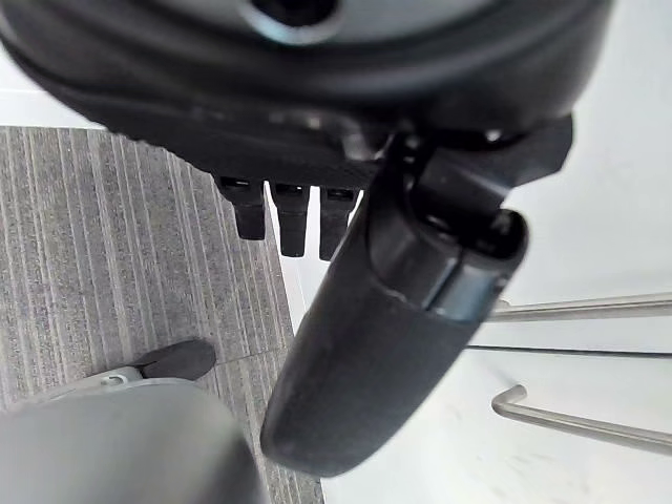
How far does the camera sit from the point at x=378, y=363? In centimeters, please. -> 6.1 centimeters
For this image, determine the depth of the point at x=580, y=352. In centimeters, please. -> 17.6 centimeters
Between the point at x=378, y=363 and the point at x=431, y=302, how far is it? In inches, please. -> 0.7 inches
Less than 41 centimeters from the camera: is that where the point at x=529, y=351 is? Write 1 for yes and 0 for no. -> 1
